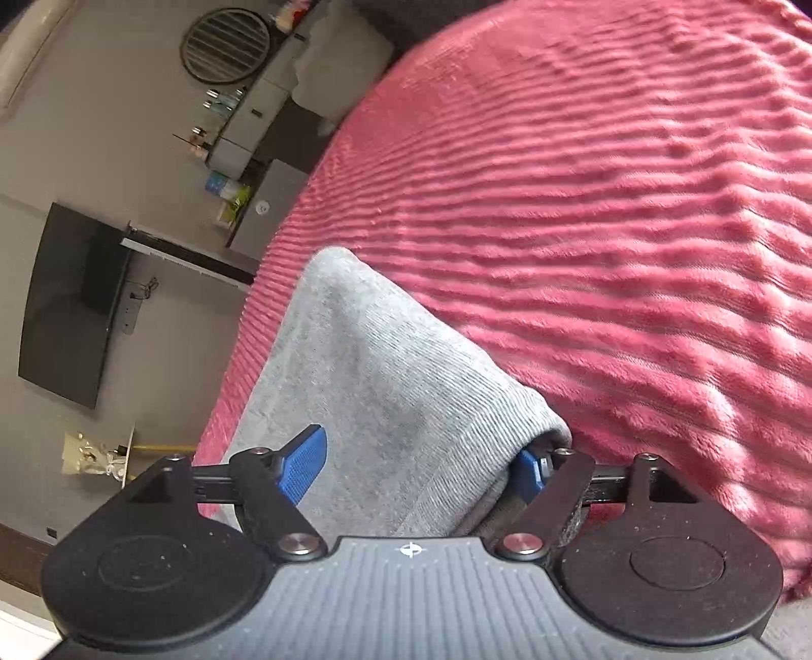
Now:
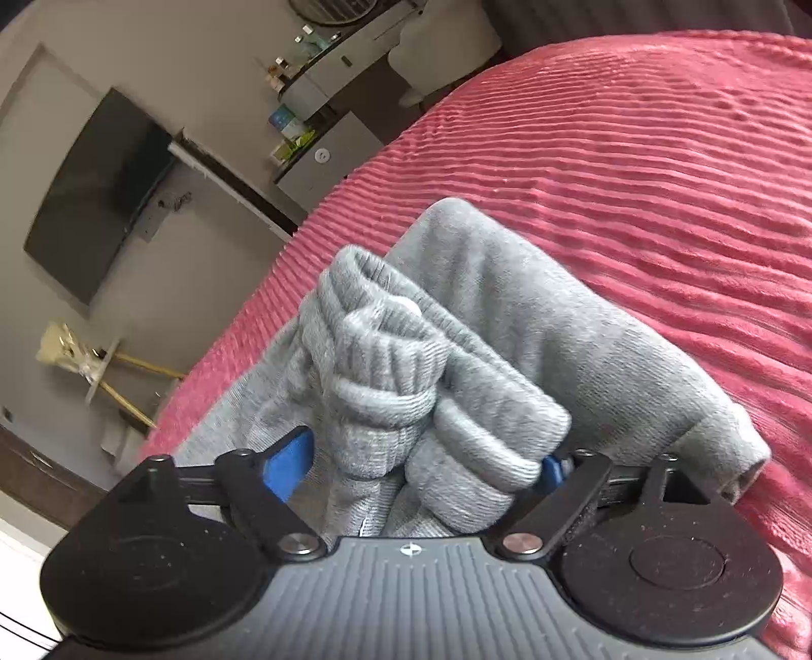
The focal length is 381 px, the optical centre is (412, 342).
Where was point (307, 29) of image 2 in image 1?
[212, 93]
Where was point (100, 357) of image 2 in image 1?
[121, 453]
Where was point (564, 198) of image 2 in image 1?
[418, 215]
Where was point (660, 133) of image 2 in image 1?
[489, 121]
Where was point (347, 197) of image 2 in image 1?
[278, 254]
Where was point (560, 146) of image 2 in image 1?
[414, 163]
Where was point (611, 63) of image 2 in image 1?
[455, 57]
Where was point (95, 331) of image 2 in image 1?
[108, 431]
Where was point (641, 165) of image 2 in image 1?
[473, 161]
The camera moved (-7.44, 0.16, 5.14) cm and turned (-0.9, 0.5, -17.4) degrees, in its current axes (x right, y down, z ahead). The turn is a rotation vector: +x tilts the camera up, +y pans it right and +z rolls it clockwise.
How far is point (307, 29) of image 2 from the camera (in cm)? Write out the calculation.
In image 1: (212, 93)
Lens distortion: too large to triangulate
Estimated depth: about 120.1 cm
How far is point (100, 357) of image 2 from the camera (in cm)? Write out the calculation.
In image 1: (121, 453)
Lens distortion: too large to triangulate
Estimated depth: about 152.0 cm
